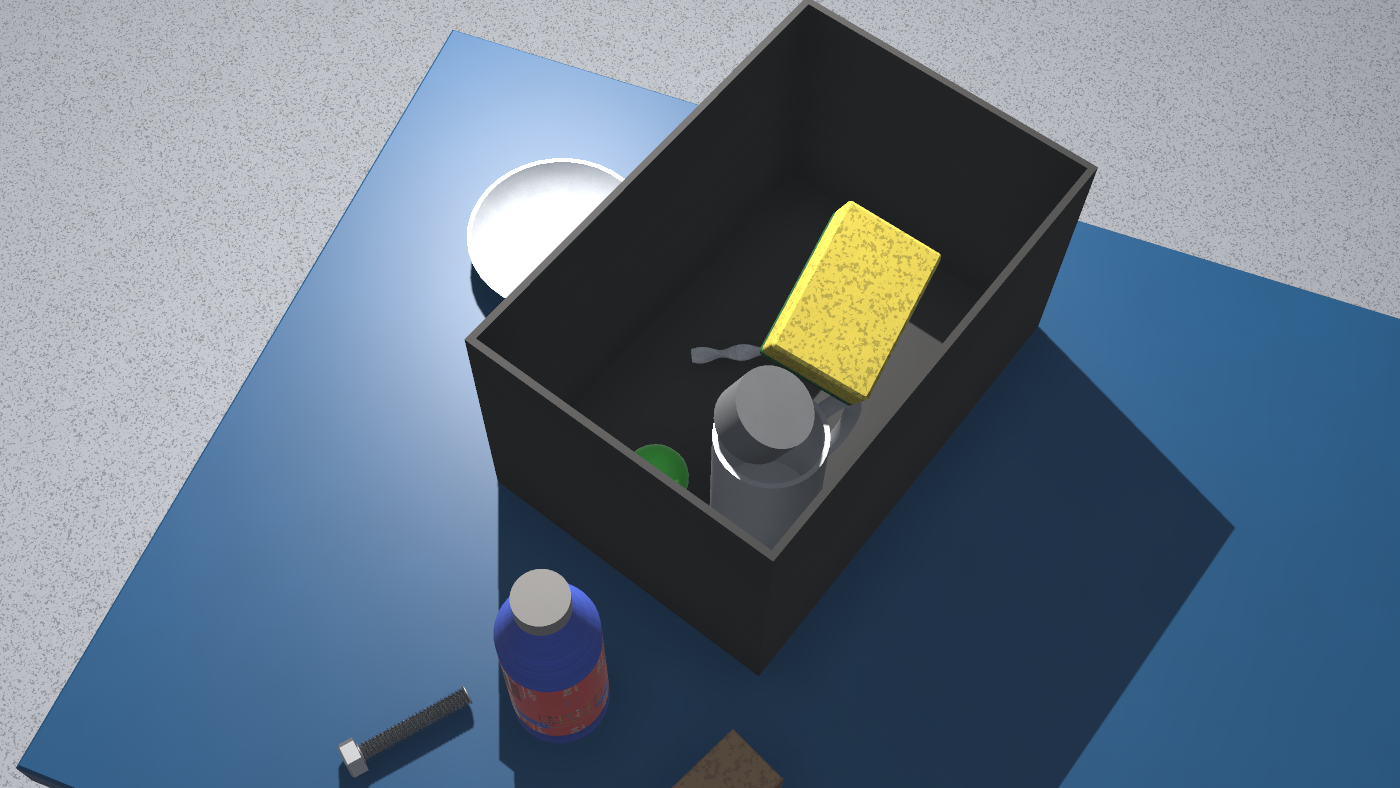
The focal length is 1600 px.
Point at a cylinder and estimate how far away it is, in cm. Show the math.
Position in the image: (764, 415)
Opposite edges: (722, 442), (805, 387)
Size in the image = √((805 − 722)² + (442 − 387)²) = 100 px
Real size ≈ 5.5 cm
Depth = focal length × real size / size in the image = 1600 × 5.5 / 100 = 88.0 cm
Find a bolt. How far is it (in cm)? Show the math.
Position in the image: (398, 732)
Opposite edges: (344, 762), (467, 693)
Size in the image = √((467 − 344)² + (762 − 693)²) = 141 px
Real size ≈ 7.6 cm
Depth = focal length × real size / size in the image = 1600 × 7.6 / 141 = 86.2 cm
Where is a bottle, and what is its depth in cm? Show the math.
Position in the image: (552, 657)
Opposite edges: (501, 668), (603, 643)
Size in the image = √((603 − 501)² + (668 − 643)²) = 105 px
Real size ≈ 5.3 cm
Depth = focal length × real size / size in the image = 1600 × 5.3 / 105 = 80.8 cm
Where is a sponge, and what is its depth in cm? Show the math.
Position in the image: (850, 304)
Opposite edges: (809, 382), (893, 226)
Size in the image = √((893 − 809)² + (382 − 226)²) = 177 px
Real size ≈ 10.0 cm
Depth = focal length × real size / size in the image = 1600 × 10.0 / 177 = 90.4 cm
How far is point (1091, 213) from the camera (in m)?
2.113
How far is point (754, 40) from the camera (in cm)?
225.0
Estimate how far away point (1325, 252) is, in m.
2.087
